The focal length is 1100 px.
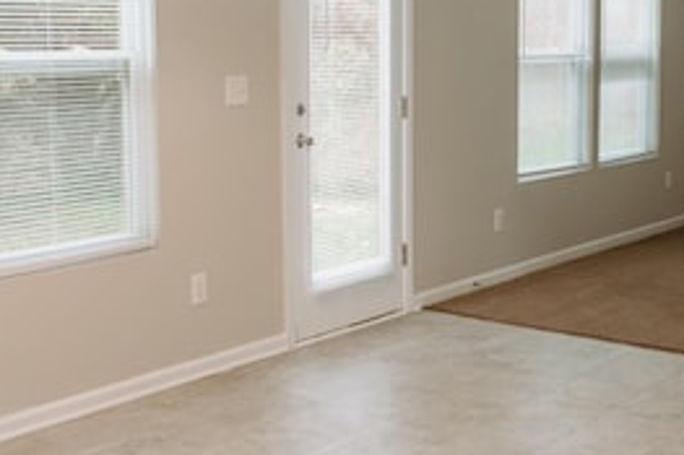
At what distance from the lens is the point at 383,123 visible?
17.3 feet

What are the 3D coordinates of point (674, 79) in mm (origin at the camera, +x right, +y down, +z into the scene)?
(2411, -1073, 7852)

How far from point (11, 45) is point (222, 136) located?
1.01 metres

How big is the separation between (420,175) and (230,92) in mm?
1374

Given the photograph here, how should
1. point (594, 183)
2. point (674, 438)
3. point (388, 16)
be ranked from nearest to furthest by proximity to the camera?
point (674, 438)
point (388, 16)
point (594, 183)

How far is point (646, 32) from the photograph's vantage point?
24.6 ft

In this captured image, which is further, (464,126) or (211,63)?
(464,126)

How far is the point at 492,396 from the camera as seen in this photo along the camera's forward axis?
13.9ft

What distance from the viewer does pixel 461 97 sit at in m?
5.76

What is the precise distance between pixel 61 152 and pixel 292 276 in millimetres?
1302

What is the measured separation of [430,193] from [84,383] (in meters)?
2.19

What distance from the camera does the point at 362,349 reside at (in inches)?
193

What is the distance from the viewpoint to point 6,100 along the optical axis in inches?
149

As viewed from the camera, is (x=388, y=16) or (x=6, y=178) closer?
(x=6, y=178)

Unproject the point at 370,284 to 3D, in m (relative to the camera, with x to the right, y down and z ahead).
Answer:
(0.14, 0.27, 5.30)

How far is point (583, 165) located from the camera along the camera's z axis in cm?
695

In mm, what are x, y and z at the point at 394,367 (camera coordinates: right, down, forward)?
(217, 578, 4616)

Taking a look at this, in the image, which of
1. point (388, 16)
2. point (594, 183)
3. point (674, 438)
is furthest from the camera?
point (594, 183)

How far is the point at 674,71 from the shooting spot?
783 cm

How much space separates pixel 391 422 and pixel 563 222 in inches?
122

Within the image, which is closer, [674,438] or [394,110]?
[674,438]

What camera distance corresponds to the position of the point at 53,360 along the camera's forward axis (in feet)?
13.1

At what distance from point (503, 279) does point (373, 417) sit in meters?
2.34
